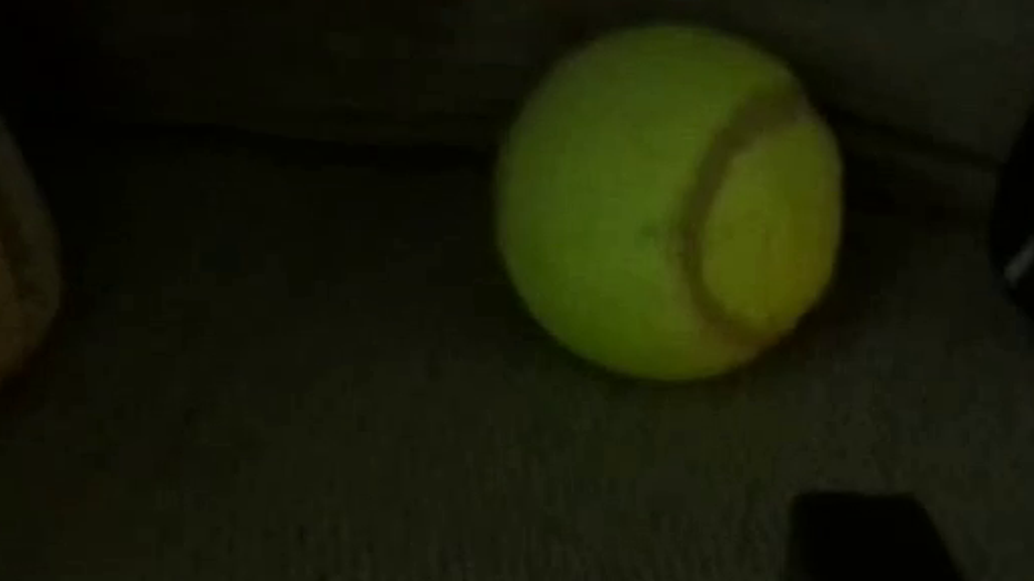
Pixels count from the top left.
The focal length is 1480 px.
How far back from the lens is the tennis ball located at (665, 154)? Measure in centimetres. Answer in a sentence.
The tennis ball located at (665, 154) is at a depth of 23.9 centimetres.
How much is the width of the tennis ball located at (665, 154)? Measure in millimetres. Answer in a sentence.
The estimated width of the tennis ball located at (665, 154) is 58 millimetres.
